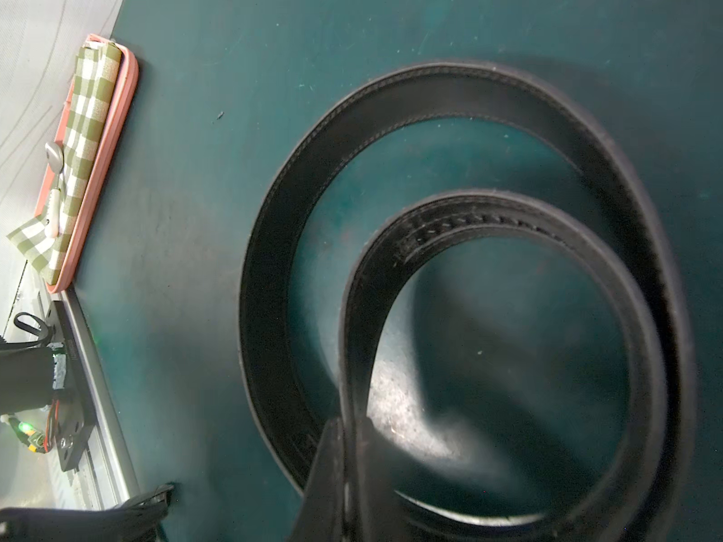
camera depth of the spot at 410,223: 125 mm
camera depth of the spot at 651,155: 109 mm
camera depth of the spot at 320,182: 173 mm
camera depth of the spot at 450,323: 134 mm
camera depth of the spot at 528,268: 120 mm
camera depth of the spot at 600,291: 109 mm
